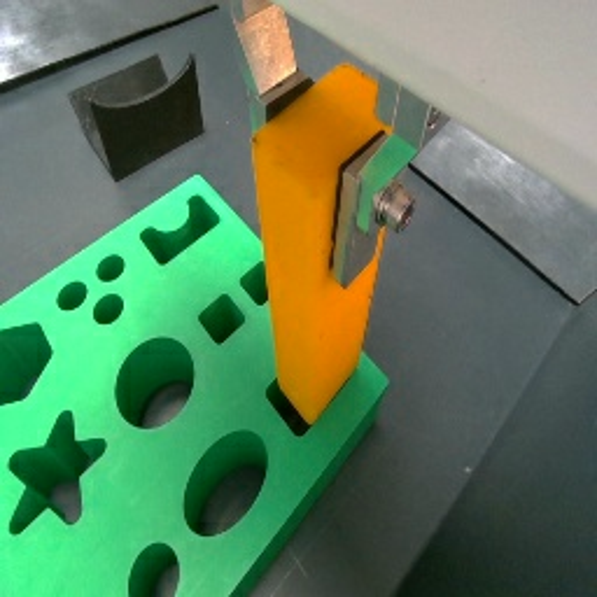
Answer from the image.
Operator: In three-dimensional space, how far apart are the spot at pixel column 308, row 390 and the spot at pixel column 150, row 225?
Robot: Approx. 193mm.
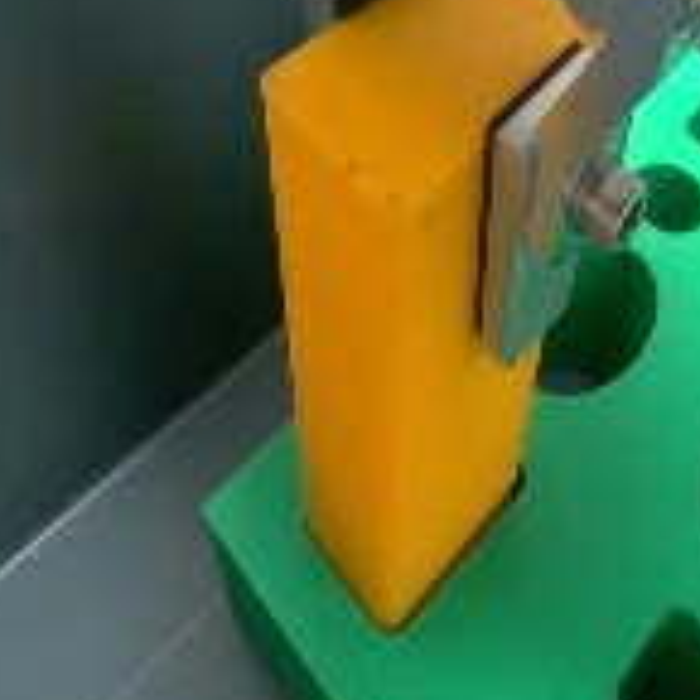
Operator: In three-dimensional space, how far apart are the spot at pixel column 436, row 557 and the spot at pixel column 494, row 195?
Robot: Approx. 84mm.
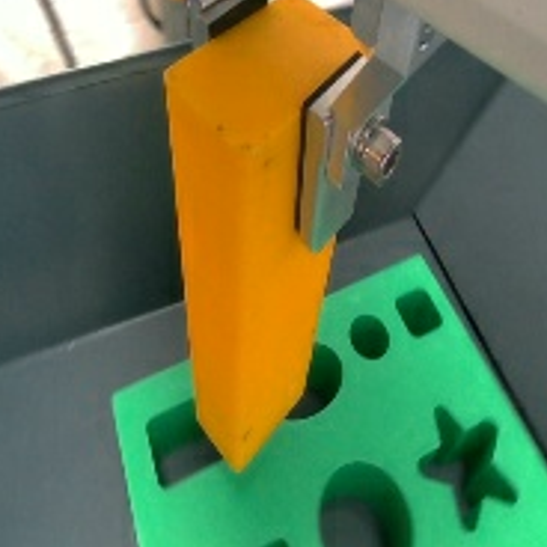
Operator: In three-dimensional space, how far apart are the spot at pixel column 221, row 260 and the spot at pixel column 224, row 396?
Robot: Approx. 65mm.
